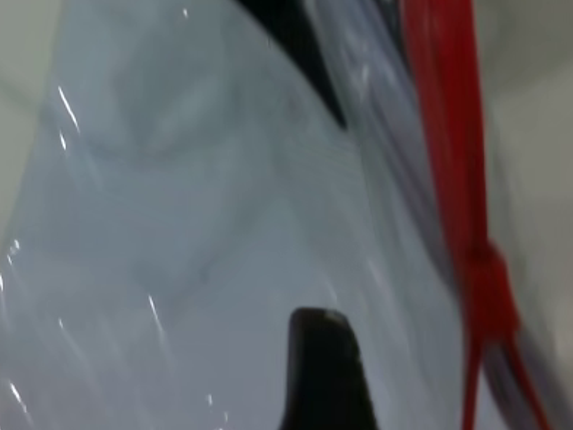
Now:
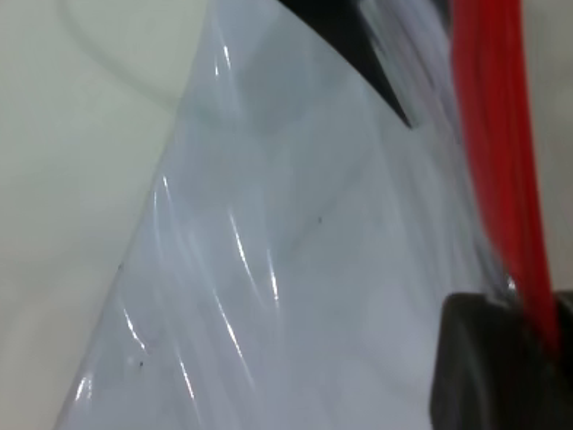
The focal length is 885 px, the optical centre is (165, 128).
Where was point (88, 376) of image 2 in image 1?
out of view
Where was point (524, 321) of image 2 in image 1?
on the gripper
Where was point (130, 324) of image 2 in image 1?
out of view
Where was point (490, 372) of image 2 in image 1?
on the gripper
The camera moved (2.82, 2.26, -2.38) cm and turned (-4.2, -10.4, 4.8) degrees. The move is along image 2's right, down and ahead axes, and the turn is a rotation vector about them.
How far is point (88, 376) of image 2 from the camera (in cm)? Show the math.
Match in image 1: out of view, so can't triangulate
Estimated depth: about 31.2 cm
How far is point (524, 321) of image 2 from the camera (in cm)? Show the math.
Match in image 1: it moves with the camera, so can't triangulate
Estimated depth: about 11.1 cm
